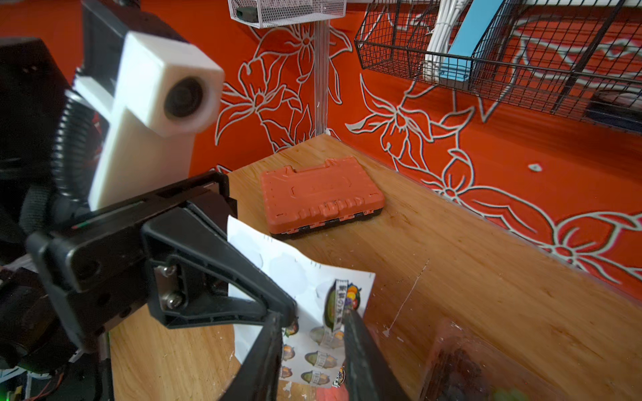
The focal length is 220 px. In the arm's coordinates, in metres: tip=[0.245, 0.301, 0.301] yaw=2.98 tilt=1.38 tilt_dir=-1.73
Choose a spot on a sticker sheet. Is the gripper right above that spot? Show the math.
Sticker sheet: pixel (326, 288)
Going straight down, the gripper lands at: (318, 368)
Error right in the picture: about 0.006 m
Error up in the picture: about 0.015 m
Picture right, in the arm's axes = (cos(yaw), sin(yaw)) = (cos(2.98), sin(2.98)) = (-0.987, 0.161)
Picture up, in the arm's axes = (-sin(yaw), cos(yaw)) = (-0.161, -0.987)
Move = error right * picture right + error up * picture up = 0.006 * (-0.987, 0.161) + 0.015 * (-0.161, -0.987) = (-0.008, -0.014) m
Goal = tip + move = (0.245, 0.301) + (-0.008, -0.014) = (0.237, 0.287) m
Length of the move = sqrt((-0.008)^2 + (-0.014)^2) = 0.016 m
Lined up (within 0.02 m)? 0.016 < 0.02, so yes
